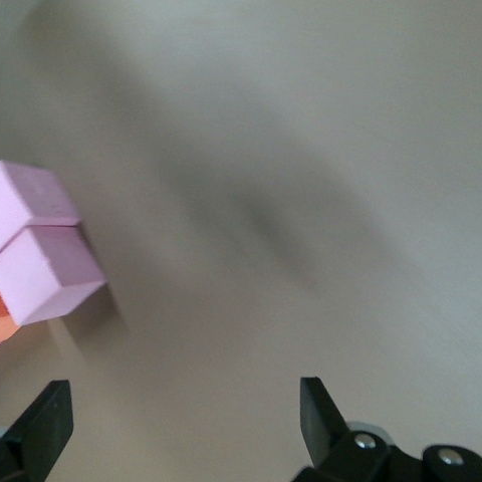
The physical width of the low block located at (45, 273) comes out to 8 centimetres.
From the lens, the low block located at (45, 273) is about 31 centimetres away.
